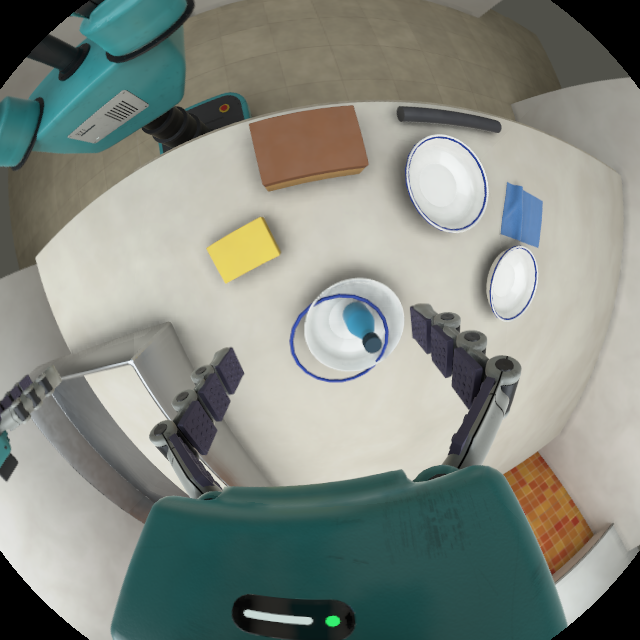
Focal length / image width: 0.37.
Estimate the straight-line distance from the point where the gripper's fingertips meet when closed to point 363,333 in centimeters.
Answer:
26.4

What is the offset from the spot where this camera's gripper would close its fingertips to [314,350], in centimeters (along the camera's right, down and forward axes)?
(-1.2, 4.8, 33.2)

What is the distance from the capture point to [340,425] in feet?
2.14

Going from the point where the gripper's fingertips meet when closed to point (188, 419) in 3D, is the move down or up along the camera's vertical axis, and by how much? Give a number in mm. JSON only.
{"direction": "down", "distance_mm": 30}

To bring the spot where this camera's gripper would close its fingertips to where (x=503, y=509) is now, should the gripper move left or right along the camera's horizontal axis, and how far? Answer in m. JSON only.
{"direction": "right", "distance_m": 0.029}

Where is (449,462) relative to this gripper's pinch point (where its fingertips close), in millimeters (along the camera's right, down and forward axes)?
(36, 26, -97)

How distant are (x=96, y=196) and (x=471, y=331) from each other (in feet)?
6.50

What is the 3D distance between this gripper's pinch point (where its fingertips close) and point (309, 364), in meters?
0.42

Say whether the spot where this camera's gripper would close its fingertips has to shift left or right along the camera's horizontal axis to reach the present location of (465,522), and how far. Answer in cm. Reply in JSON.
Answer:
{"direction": "right", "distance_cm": 2.2}

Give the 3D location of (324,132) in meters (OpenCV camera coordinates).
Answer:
(0.007, -0.306, 0.304)

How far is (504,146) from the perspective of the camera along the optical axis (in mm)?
361

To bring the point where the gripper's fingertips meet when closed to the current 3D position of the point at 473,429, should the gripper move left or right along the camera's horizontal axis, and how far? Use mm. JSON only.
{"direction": "right", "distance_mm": 42}

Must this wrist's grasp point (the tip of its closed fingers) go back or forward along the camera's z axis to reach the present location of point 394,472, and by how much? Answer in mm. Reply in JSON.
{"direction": "back", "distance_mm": 107}

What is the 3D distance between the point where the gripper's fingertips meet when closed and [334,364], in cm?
36.2

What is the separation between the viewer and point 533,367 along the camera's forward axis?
26.63 inches

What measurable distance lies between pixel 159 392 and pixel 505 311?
85.8cm

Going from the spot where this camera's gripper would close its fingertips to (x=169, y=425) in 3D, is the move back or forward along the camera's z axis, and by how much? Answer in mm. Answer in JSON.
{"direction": "back", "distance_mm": 66}

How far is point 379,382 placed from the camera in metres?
0.60

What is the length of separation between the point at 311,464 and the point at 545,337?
1.01m

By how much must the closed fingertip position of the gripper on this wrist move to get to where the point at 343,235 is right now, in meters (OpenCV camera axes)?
(0.045, -0.180, 0.295)
